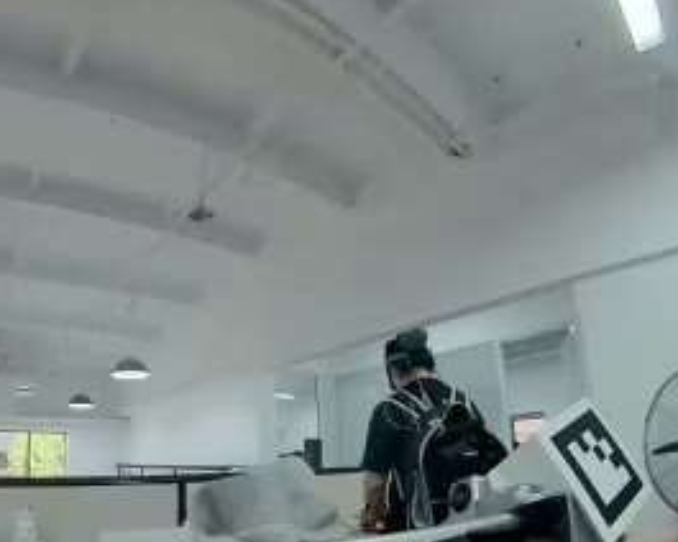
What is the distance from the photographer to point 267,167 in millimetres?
3494

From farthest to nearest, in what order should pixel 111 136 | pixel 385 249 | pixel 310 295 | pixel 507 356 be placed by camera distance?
pixel 507 356
pixel 310 295
pixel 385 249
pixel 111 136

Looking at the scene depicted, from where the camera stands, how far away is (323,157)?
3816 mm

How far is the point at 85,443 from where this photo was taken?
14.196ft

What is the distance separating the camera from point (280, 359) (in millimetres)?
4468

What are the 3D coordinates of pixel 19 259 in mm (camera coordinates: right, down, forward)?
(-3772, -452, 3820)

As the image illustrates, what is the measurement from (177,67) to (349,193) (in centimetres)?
206.0

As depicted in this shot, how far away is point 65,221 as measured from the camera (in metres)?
3.625

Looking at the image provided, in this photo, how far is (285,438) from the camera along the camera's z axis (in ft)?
16.809

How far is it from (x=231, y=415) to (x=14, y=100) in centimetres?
428.9

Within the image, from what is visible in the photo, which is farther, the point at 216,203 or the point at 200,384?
the point at 200,384

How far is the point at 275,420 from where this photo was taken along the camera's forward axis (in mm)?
4809

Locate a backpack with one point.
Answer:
(420, 443)

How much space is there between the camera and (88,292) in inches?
180.98

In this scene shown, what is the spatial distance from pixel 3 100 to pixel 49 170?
0.909m

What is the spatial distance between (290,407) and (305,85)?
4040 mm

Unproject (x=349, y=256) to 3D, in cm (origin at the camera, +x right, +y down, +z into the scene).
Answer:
(10.1, -13.9, 425.8)

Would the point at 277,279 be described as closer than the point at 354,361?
Yes
